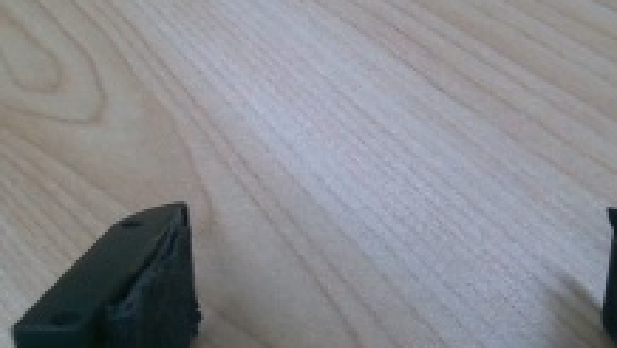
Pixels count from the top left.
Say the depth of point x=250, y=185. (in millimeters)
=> 124 millimeters.
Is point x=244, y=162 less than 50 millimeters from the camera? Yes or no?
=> No.
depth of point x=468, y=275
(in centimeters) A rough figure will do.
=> 11 centimeters.
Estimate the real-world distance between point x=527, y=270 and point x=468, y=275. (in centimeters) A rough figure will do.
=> 1 centimeter.
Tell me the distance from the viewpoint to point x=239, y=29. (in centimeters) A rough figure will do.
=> 15 centimeters.
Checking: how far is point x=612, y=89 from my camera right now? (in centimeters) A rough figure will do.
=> 13 centimeters.
